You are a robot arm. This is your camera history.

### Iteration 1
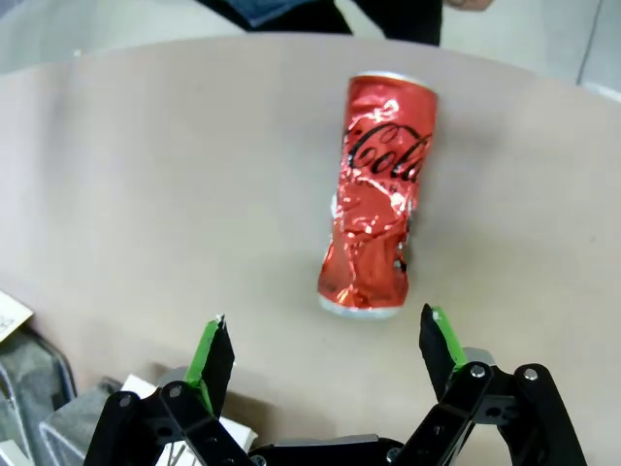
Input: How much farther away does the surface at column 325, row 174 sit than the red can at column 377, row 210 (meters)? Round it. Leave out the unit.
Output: 0.05

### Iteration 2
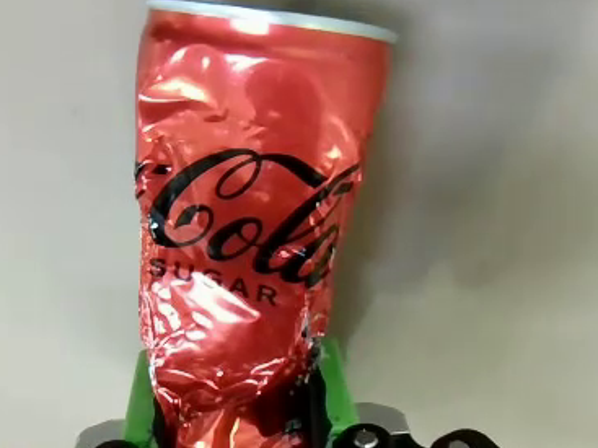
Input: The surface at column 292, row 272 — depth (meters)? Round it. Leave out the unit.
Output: 0.11
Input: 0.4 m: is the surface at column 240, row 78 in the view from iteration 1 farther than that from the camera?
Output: No
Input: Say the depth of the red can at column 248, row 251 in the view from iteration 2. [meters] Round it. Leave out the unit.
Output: 0.11
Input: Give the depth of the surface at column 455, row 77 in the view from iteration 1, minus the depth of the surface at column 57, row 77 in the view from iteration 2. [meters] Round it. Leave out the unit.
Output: 0.03
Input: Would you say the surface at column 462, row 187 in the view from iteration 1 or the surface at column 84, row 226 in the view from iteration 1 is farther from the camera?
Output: surface at column 84, row 226 in the view from iteration 1
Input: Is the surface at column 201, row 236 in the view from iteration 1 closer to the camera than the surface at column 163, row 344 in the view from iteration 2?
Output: No
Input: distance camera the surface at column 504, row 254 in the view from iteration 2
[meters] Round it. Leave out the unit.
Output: 0.15
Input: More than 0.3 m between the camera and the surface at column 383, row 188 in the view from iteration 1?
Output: No
